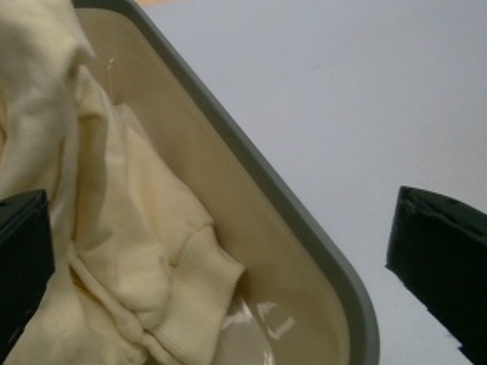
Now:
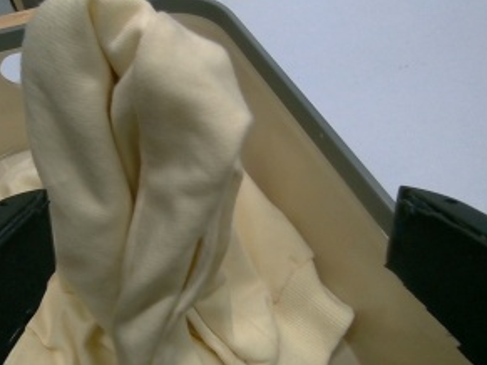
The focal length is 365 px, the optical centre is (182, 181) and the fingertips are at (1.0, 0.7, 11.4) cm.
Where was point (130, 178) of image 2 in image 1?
out of view
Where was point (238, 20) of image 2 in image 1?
[145, 15]
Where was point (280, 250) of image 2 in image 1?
[179, 216]
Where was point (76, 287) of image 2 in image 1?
out of view
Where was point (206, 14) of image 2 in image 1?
[119, 9]
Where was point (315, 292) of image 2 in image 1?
[209, 251]
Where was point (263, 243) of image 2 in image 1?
[164, 211]
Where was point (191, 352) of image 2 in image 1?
[70, 296]
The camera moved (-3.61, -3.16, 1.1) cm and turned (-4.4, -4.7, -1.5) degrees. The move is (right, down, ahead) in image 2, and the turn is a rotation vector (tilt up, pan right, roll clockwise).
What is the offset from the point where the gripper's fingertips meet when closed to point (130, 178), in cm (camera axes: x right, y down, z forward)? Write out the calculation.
In image 1: out of view, so can't triangulate
Depth ≈ 11.2 cm
Right of the camera = (x - centre x) × depth / focal length = (130 - 182) × 11.2 / 365 = -1.6 cm
Down from the camera = (y - centre y) × depth / focal length = (178 - 181) × 11.2 / 365 = -0.1 cm
Offset = (right, down, depth) - fingertips = (-1.6, -0.1, 11.2) - (1.0, 0.7, 11.4) = (-2.6, -0.8, -0.2) cm
Is that point where the fingertips would close? maybe
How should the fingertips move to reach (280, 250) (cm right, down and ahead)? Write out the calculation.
In image 1: (179, 216)
Lens distortion: small
With the camera's turn undone = (179, 216) rotated by (4.4, 4.7, 1.5) degrees = (208, 188)
Parallax in x = 208 - 280 = -72 px
Pixels from centre = 208 - 182 = 26 px
Depth = (focal length × move right - pixels from centre × move ahead) / parallax = (365 × (-3.61) - 26 × 1.1) / (-72) = (-1317.65 - 28.6) / (-72) = -1346.25 / (-72) = 18.7 cm
Right of the camera = (x - centre x) × depth / focal length = (280 - 182) × 18.7 / 365 = 5.0 cm
Down from the camera = (y - centre y) × depth / focal length = (250 - 181) × 18.7 / 365 = 3.5 cm
Offset = (right, down, depth) - fingertips = (5.0, 3.5, 18.7) - (1.0, 0.7, 11.4) = (4.0, 2.8, 7.3) cm
Is that point where the fingertips would close? no
